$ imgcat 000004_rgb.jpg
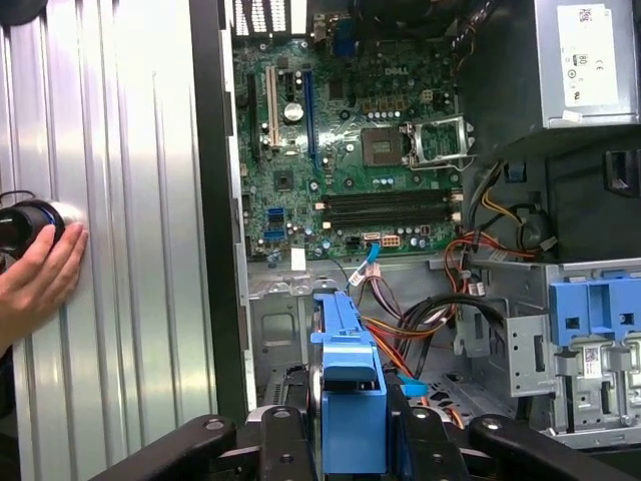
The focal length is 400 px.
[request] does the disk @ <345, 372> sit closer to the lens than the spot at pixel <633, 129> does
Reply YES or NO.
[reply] YES
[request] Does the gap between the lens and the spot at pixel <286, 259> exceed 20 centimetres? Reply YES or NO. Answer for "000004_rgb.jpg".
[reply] YES
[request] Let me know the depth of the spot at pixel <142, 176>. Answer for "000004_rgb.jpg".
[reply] 44.0 centimetres
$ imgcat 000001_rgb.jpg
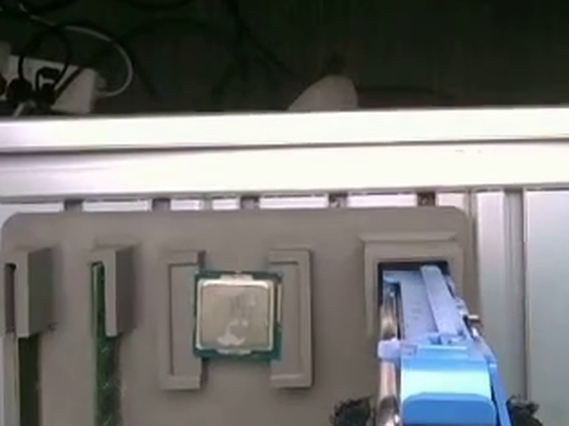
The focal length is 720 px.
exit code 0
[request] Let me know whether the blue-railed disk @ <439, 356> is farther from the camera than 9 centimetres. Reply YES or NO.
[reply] YES
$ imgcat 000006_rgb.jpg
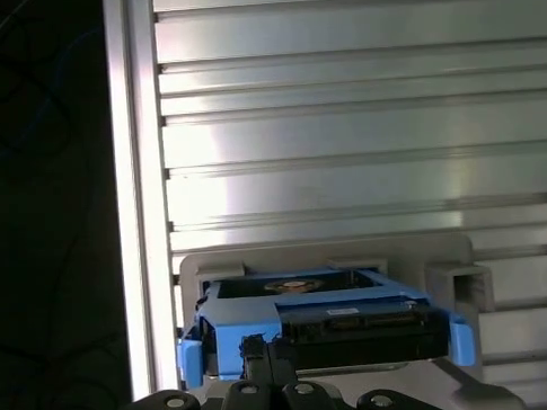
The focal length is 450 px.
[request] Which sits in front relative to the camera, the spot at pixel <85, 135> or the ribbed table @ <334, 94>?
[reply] the ribbed table @ <334, 94>
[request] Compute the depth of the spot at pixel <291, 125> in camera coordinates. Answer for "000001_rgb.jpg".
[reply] 32.2 centimetres
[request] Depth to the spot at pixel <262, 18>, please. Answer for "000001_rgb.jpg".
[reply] 113.1 centimetres
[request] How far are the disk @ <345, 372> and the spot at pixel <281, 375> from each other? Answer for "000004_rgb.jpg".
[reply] 33.1 centimetres
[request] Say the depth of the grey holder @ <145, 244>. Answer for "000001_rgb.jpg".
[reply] 32.5 centimetres
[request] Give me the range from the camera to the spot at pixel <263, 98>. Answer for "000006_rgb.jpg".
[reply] 33.4 centimetres
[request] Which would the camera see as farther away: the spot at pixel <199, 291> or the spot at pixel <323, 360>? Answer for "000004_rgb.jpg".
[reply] the spot at pixel <199, 291>
